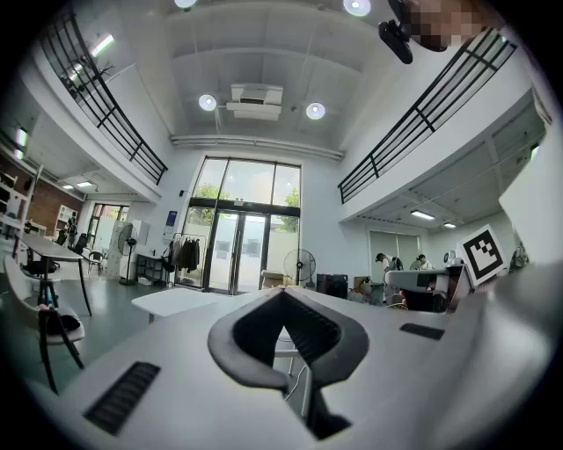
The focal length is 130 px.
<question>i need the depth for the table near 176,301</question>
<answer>0.67 m</answer>
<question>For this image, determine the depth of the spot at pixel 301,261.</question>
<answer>3.42 m</answer>
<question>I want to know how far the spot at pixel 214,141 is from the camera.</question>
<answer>3.76 m</answer>
